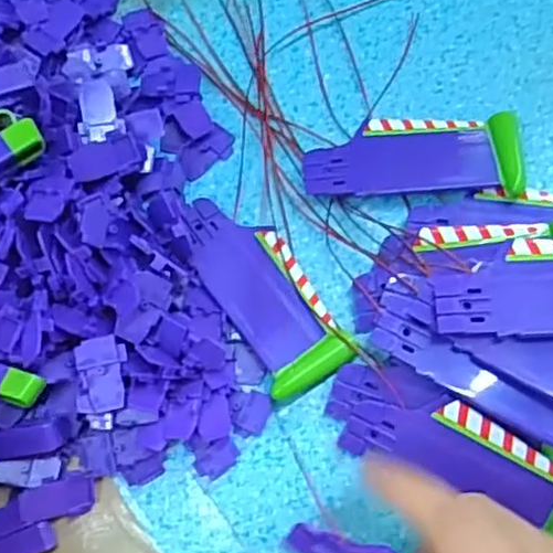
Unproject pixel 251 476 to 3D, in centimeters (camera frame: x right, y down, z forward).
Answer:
(-1.0, 7.7, 26.9)

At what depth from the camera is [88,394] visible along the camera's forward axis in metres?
0.255

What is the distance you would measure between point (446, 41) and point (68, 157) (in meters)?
0.174

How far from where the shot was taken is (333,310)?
0.289m

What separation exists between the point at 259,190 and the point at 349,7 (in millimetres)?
98

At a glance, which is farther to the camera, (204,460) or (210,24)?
(210,24)

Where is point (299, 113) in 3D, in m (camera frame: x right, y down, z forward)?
(0.010, -0.071, 0.312)

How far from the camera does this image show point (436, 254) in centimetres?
27.8

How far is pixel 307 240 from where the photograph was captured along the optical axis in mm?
297

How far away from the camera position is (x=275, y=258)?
0.945 feet

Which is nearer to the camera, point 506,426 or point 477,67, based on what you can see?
point 506,426

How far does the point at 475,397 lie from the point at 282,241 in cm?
9.7

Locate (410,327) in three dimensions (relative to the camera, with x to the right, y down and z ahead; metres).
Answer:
(0.050, 0.019, 0.266)

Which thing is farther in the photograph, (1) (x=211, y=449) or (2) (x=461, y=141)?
(2) (x=461, y=141)

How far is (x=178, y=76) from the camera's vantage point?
1.003ft

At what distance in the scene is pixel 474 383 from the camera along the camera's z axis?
25.9 cm

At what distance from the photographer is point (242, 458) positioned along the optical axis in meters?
0.270

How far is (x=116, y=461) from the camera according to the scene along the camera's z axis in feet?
0.867

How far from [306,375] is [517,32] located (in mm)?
183

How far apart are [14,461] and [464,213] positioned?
0.651 feet

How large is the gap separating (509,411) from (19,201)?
19.2 cm
